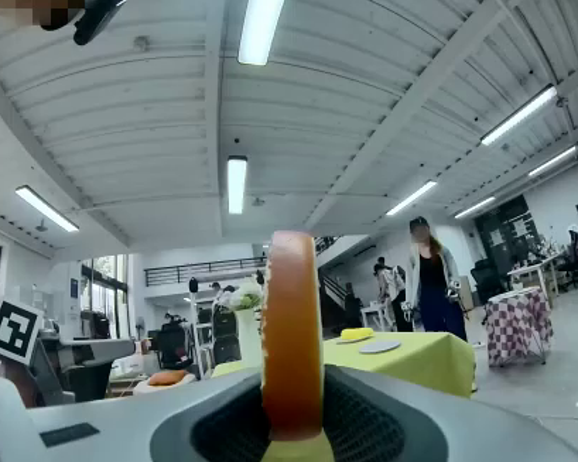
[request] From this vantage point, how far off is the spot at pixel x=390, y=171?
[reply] 3.48 m, roughly.
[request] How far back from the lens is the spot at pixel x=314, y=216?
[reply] The depth is 4.57 m.
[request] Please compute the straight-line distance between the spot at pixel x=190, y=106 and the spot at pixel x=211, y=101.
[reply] Just about 0.34 m.
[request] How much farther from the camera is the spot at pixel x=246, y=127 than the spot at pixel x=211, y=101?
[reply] Around 0.61 m, I think.
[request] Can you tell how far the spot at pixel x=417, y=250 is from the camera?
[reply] It's 1.75 m away.
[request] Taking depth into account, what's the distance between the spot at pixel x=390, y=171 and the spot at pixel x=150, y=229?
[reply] They're about 4.53 m apart.
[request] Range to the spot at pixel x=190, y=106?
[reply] Looks like 1.86 m.
